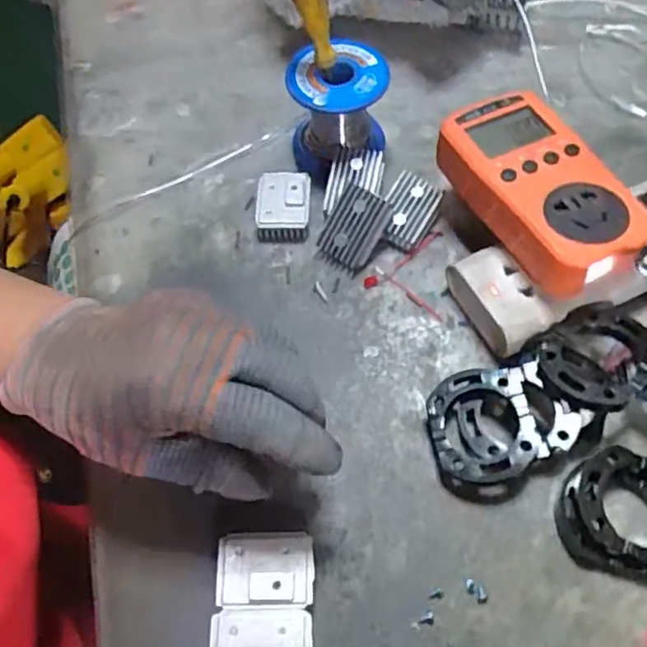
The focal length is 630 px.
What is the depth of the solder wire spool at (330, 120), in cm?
41.1
